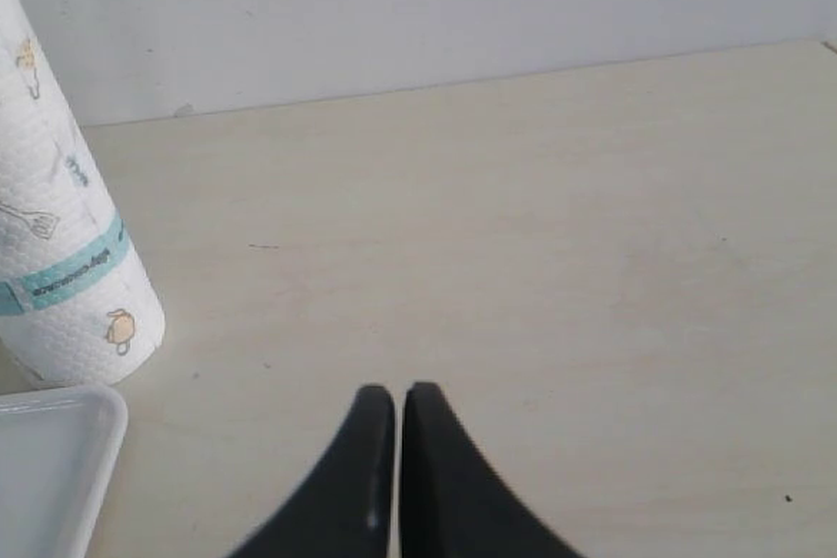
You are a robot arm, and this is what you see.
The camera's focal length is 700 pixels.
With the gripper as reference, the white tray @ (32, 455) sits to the left.
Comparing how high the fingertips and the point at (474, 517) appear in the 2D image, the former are higher.
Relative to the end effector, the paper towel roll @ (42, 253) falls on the left.
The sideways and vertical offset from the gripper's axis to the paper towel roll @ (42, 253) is 0.17 m left and 0.05 m down.
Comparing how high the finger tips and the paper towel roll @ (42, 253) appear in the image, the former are lower.
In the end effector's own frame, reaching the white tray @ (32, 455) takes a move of 0.19 m left, 0.15 m down and 0.20 m forward.
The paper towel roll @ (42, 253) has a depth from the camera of 0.34 m.
